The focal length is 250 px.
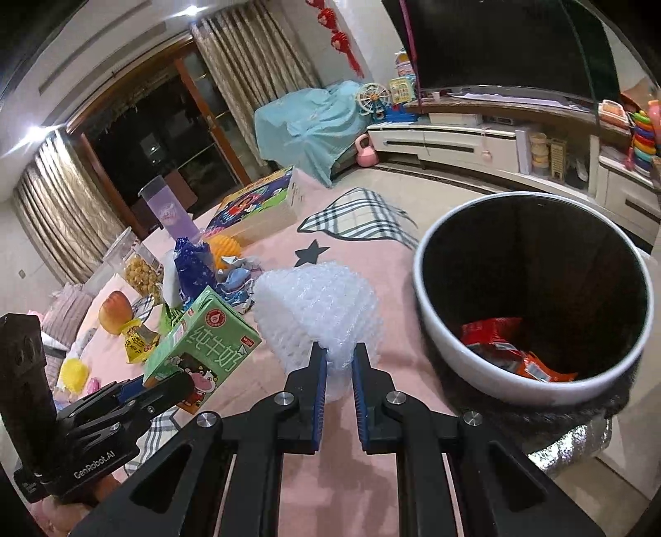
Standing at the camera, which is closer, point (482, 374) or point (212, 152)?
point (482, 374)

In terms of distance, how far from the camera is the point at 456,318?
0.852 feet

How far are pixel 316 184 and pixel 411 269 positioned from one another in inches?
16.64

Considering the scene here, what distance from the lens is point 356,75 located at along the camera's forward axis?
1605 millimetres

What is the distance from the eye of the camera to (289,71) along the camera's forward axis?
6.441 ft

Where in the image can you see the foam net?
[318, 306]

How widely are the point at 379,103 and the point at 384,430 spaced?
197.2cm

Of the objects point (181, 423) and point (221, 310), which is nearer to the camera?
point (221, 310)

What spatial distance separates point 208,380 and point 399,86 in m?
1.858

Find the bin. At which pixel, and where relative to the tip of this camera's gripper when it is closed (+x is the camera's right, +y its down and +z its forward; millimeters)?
[438, 331], offset (57, -10, 4)

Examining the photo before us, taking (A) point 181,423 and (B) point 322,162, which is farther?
(B) point 322,162

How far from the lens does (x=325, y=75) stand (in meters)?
1.975

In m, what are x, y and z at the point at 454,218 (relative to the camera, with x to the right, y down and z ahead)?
(0.108, -0.060, 0.210)

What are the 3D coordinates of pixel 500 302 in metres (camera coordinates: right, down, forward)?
(0.198, 0.023, 0.261)

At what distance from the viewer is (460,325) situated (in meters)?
0.269

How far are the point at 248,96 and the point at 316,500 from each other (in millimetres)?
2854

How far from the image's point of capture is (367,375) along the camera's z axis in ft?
0.304

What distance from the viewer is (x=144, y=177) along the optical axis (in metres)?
2.600

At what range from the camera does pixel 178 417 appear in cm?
19.4
